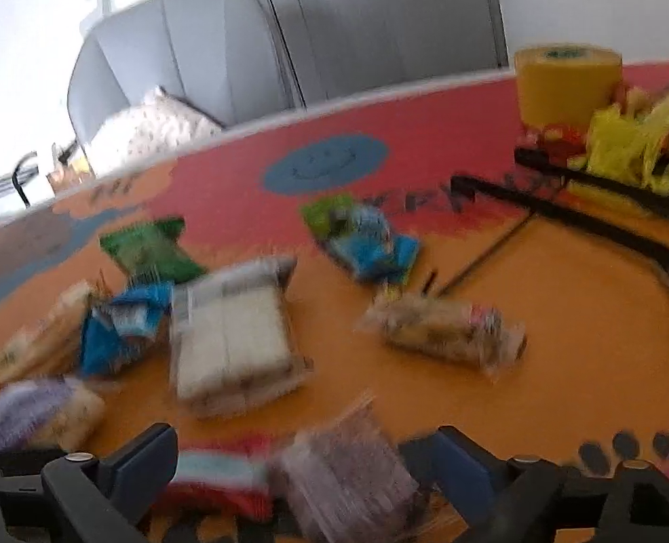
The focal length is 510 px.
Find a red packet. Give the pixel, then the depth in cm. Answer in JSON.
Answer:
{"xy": [219, 474], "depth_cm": 16.1}

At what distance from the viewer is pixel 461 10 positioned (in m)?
1.65

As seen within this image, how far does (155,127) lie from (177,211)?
2.072 feet

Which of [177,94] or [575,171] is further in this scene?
[177,94]

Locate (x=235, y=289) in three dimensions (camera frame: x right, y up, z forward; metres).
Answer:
(-0.044, -0.008, 0.223)

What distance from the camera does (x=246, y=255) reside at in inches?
11.64

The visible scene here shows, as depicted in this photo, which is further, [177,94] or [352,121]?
[177,94]

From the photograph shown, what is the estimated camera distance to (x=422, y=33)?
171.8cm

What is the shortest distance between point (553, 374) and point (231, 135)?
0.39 metres

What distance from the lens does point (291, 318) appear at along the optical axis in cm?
23.9

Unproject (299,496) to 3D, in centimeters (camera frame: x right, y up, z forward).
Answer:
(-1.0, -6.7, 14.1)

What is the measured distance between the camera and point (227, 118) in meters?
0.98

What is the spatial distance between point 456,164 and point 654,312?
168 mm

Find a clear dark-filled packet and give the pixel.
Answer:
(348,494)

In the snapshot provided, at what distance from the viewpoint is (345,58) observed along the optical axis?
1.79 meters

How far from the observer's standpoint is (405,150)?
35.1 centimetres

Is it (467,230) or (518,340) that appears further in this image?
(467,230)

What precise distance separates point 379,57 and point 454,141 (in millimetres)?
1609

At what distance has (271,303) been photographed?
215mm
